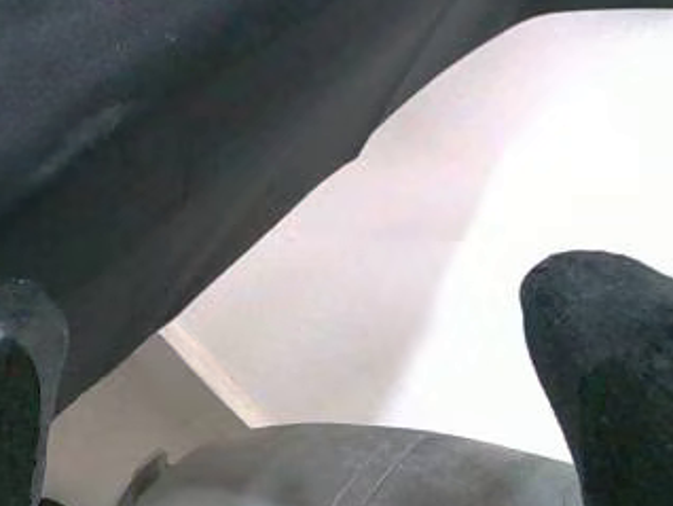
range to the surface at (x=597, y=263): 10.0 centimetres
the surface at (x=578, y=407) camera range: 9.2 centimetres
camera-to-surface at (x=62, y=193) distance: 15.2 centimetres
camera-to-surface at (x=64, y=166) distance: 15.2 centimetres
